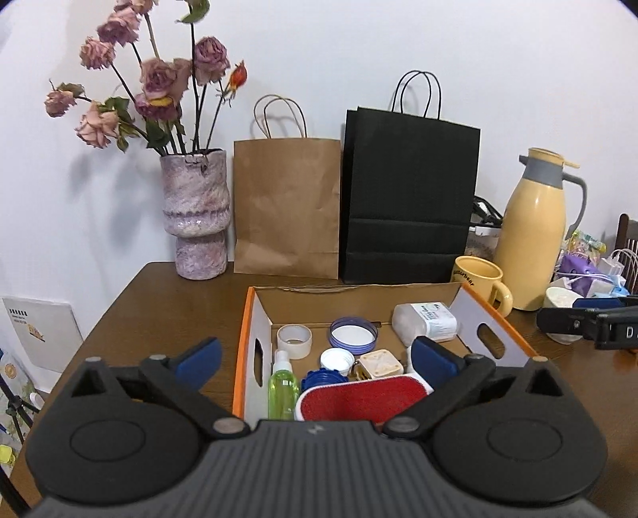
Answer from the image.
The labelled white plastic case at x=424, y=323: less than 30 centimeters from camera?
No
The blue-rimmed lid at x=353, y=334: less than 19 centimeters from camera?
No
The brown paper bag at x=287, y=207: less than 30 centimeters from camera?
No
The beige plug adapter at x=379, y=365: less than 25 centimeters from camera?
No
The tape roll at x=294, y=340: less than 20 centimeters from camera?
No
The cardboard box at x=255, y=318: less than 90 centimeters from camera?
Yes
